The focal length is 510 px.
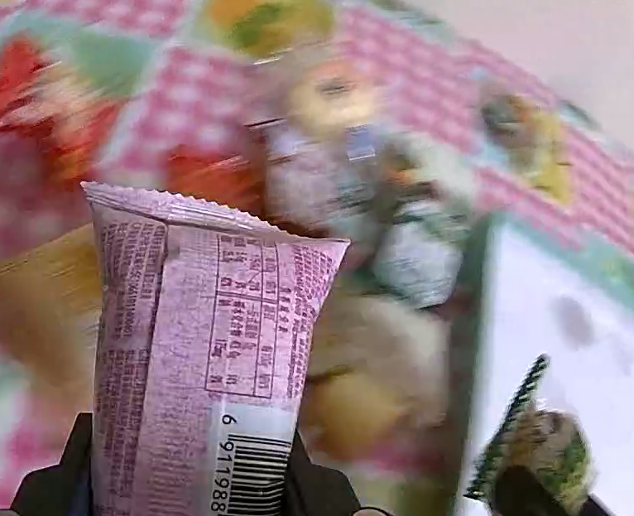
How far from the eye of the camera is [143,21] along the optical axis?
1.072 ft

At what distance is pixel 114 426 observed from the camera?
0.084 meters

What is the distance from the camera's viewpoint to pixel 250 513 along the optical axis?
8.5 centimetres

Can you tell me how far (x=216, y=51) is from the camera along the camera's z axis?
33.6 centimetres

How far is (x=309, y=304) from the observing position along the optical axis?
103 millimetres

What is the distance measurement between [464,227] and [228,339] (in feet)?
0.947

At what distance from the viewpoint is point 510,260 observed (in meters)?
0.349

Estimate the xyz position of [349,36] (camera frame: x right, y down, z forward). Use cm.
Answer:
(3.5, -18.1, 39.5)

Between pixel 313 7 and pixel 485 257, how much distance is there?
0.805 ft

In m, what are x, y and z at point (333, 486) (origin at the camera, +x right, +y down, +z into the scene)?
(0.005, 0.042, 0.089)

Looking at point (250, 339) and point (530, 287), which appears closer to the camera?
point (250, 339)

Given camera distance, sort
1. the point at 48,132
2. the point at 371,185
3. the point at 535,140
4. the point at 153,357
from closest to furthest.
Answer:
the point at 153,357 → the point at 48,132 → the point at 371,185 → the point at 535,140

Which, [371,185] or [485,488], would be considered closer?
[485,488]

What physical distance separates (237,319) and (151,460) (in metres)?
0.031

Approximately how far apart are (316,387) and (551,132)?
1.228 feet

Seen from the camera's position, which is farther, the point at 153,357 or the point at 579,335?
the point at 579,335

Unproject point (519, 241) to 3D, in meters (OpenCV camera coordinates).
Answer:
(0.146, -0.014, 0.345)

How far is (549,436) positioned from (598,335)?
239 millimetres

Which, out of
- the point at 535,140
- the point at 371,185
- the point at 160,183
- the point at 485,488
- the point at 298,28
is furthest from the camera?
the point at 535,140

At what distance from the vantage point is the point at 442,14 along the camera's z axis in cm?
46.1

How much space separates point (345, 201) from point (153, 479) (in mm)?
250

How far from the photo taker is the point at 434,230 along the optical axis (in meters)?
0.299

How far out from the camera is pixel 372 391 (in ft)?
0.776
